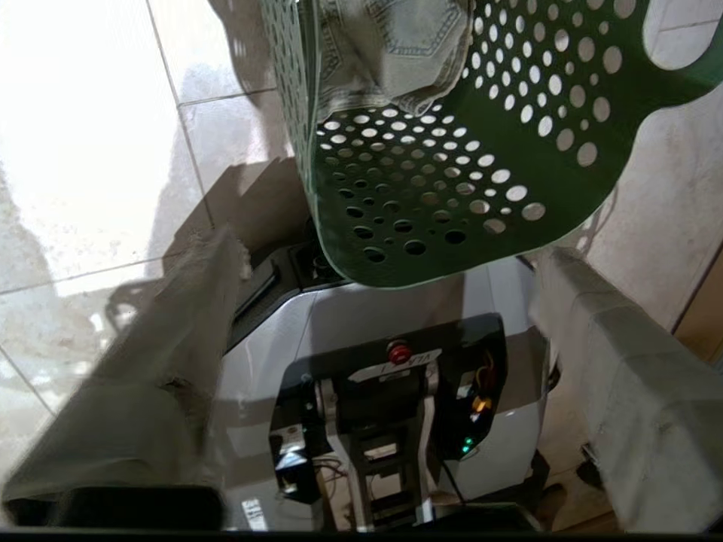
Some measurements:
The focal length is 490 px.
estimated depth of the spot at (x=385, y=52) (millimeters):
552
the spot at (x=345, y=459) distance from viewpoint (millimeters):
716
camera range to the spot at (x=34, y=223) (millimeters):
586
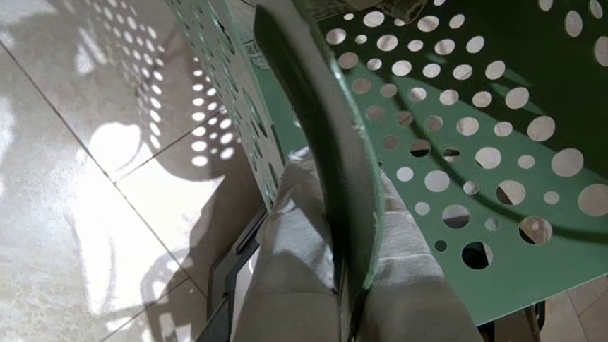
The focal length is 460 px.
estimated depth of the spot at (x=18, y=311) (millimeters):
698
the spot at (x=397, y=109) distance from viewpoint (millimeters):
335
camera range to the spot at (x=93, y=60) (millimeters):
697
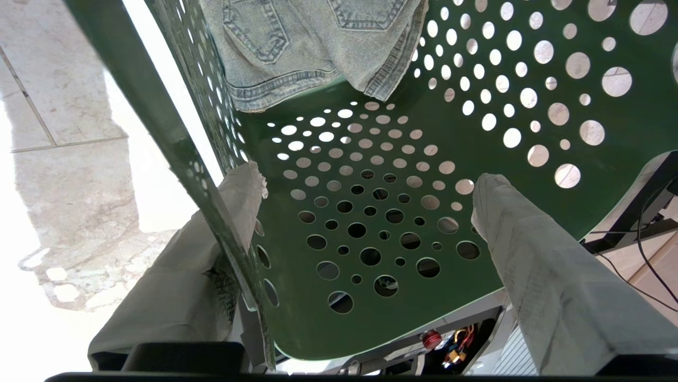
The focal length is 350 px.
estimated depth of the spot at (x=667, y=80) (millimeters):
205
the spot at (x=652, y=26) distance from viewpoint (millimeters):
203
camera range to the spot at (x=57, y=97) (millimeters):
334
